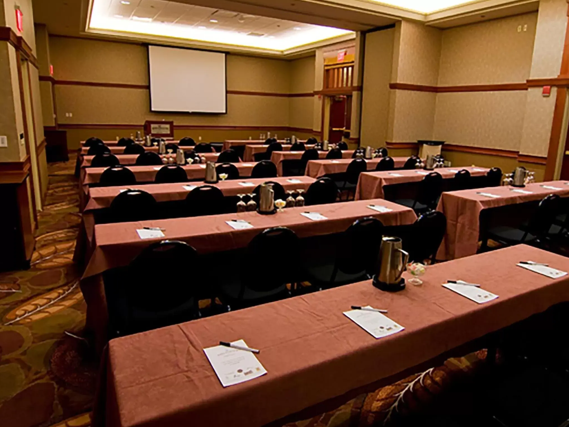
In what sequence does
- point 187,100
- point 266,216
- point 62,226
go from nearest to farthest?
point 266,216 < point 62,226 < point 187,100

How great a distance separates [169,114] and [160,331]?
13712mm

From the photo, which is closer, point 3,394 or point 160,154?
point 3,394

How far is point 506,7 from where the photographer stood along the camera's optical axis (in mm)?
8144

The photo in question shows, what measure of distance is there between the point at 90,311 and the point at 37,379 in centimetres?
50

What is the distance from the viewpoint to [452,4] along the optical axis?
8980mm

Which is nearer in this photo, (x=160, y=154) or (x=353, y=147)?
(x=160, y=154)

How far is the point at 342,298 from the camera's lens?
6.86ft

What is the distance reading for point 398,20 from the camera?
944 centimetres

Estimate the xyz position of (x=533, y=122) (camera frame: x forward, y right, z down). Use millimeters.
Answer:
(7903, 4714, -1712)

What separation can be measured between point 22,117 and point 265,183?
308 centimetres

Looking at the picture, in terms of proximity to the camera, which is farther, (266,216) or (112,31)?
(112,31)

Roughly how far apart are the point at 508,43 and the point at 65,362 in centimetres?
975

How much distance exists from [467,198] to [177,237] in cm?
325

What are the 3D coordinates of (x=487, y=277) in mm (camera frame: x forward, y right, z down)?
(2406, 1169, 371)

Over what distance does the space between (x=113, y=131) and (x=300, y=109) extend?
6812mm

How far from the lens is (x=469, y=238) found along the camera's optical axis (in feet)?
15.0

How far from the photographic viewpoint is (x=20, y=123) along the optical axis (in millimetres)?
4661

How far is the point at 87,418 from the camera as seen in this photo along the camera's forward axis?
7.58ft

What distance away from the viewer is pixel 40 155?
7.27 metres

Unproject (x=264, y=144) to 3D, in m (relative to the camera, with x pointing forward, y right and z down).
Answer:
(11.24, -0.54, -1.85)

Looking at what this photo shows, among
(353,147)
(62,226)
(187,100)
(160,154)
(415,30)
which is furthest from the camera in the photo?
(187,100)

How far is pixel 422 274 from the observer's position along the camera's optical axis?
234cm
